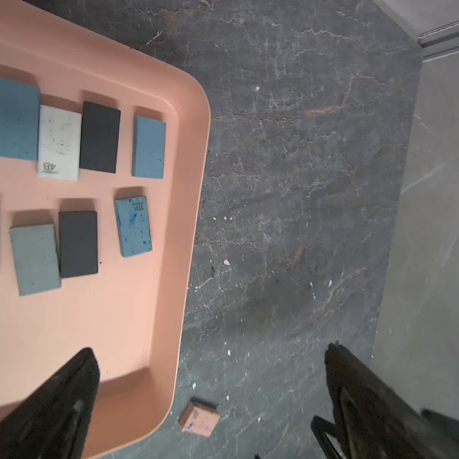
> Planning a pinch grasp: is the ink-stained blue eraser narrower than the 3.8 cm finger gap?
Yes
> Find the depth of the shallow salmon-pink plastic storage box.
18.5 cm
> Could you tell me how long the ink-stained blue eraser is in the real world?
4.3 cm
